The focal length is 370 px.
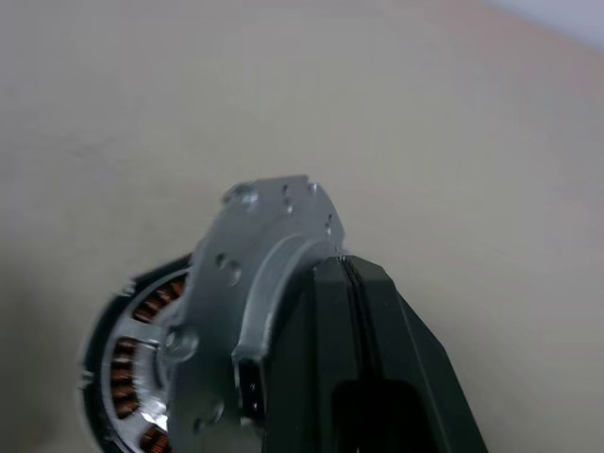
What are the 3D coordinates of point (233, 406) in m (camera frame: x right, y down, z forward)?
(-0.014, 0.037, 0.076)

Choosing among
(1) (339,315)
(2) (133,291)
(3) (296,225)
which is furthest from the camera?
(2) (133,291)

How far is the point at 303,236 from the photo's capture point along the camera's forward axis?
0.325ft

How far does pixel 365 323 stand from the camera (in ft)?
0.218

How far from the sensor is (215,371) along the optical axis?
2.89 inches

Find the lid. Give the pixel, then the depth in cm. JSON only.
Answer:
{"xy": [246, 282], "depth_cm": 8.2}

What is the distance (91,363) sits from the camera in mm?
126

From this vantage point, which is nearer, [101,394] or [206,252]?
[206,252]

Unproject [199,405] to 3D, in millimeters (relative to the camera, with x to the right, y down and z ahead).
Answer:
(-19, 34, 71)

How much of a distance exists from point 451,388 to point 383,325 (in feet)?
0.047

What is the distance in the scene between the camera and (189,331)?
71 millimetres

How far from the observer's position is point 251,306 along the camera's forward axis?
0.081 meters

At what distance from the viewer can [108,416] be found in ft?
0.400

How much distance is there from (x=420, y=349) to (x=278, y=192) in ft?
0.161

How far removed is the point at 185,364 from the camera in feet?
0.228

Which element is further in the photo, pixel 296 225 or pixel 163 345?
pixel 296 225
